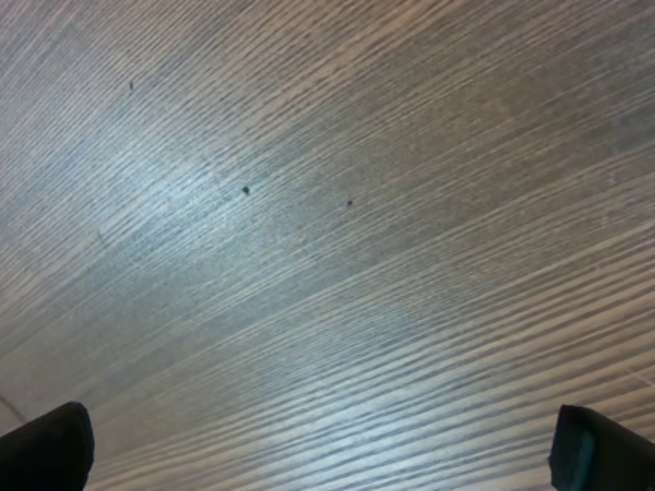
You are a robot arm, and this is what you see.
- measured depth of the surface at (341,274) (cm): 25.1
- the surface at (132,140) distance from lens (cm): 25.8
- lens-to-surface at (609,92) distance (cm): 19.3
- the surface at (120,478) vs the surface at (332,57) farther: surface at (120,478)
